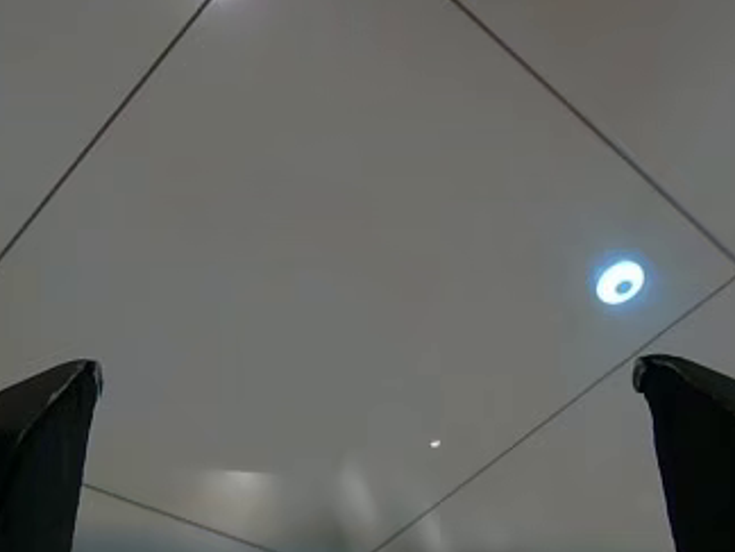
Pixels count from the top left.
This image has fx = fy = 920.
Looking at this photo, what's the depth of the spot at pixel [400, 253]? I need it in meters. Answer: 0.811 m.
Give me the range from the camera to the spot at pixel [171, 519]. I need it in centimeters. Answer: 95.4 cm.
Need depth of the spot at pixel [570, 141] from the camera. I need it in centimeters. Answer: 78.8 cm.
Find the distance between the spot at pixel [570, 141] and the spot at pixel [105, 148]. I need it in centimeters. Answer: 38.3 cm.
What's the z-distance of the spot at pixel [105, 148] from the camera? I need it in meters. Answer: 0.699 m.
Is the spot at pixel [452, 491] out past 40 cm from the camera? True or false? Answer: True.
